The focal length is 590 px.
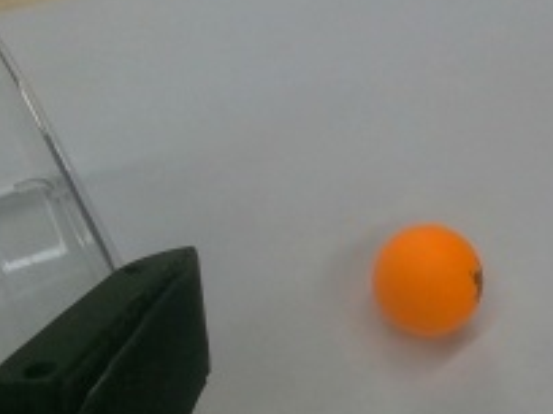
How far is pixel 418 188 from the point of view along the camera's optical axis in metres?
0.257

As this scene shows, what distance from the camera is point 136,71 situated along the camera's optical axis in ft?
0.976

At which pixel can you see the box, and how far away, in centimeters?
(50,142), 26.9 centimeters

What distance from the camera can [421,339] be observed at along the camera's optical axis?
0.702 feet

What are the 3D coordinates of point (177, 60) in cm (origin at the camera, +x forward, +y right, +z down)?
(30.2, -4.5, -7.0)

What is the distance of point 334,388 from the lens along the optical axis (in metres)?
0.204

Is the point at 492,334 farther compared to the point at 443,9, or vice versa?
the point at 443,9

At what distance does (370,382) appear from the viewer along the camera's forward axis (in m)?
0.205

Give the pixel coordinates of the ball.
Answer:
(429, 280)

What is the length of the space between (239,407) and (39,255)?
0.096 metres

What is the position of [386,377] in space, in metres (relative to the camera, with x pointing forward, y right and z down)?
(0.206, 0.039, 0.062)

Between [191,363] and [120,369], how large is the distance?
18 millimetres

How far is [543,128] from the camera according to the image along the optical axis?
0.280 m

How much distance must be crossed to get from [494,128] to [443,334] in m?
0.118

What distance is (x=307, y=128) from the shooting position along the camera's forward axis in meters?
0.278

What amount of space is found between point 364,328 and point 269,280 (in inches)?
1.62

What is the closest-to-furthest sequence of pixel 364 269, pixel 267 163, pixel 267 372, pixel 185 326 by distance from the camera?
pixel 185 326 < pixel 267 372 < pixel 364 269 < pixel 267 163

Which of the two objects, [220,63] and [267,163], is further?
[220,63]

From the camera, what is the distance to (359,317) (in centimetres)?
22.0
